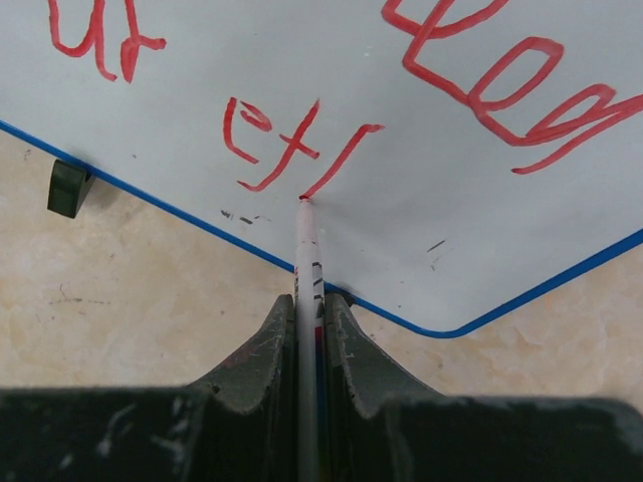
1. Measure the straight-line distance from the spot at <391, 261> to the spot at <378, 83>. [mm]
92 mm
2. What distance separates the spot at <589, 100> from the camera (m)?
0.124 m
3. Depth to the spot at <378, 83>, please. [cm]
13.9 cm
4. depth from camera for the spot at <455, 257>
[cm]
19.1 cm
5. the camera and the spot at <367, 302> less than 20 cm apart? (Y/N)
N
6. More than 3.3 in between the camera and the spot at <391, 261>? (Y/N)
Y
